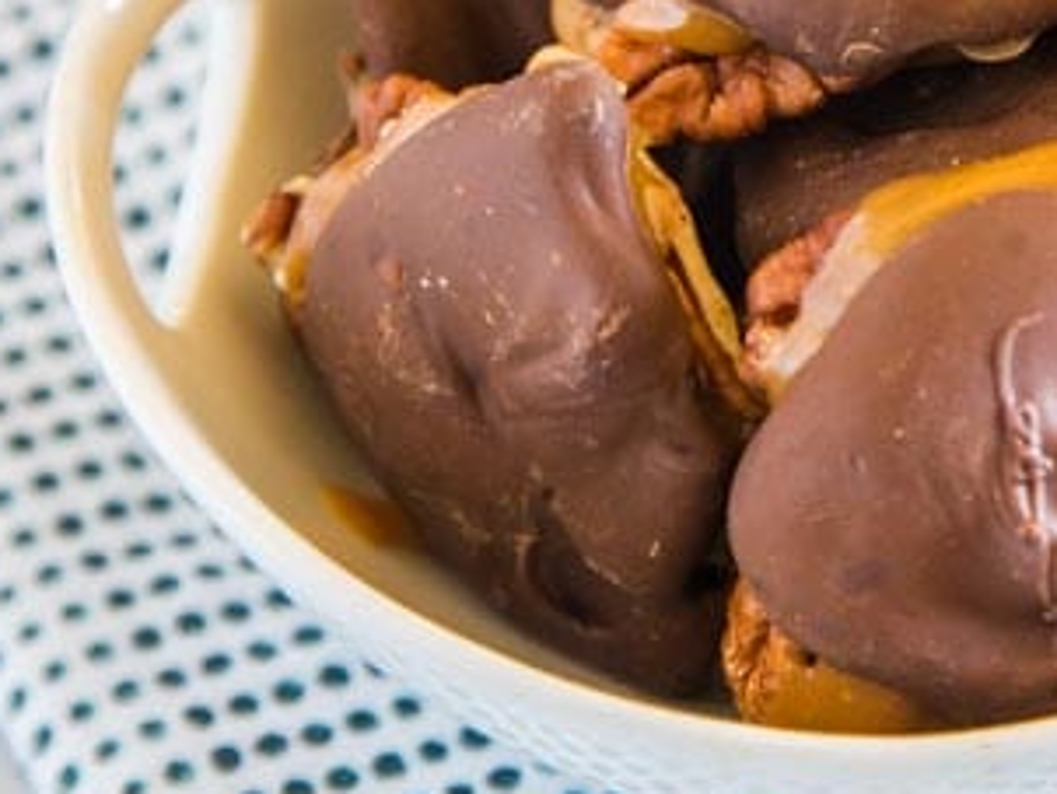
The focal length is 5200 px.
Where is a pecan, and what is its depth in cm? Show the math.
Location: (803, 680)
Opposite edges: (722, 638), (922, 732)
Apparent span = sqrt((922 - 722)^2 + (732 - 638)^2) = 221 px
Real span: about 2.0 cm
Depth = focal length * real span / apparent span = 5200 * 2.0 / 221 = 47.1 cm
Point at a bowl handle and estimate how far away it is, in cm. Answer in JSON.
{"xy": [222, 117], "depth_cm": 52.5}
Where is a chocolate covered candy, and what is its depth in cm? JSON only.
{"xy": [1037, 463], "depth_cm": 44.7}
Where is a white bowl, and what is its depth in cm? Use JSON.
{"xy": [624, 736], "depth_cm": 46.1}
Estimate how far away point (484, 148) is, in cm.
47.0
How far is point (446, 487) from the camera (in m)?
0.483
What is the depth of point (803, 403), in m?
0.452
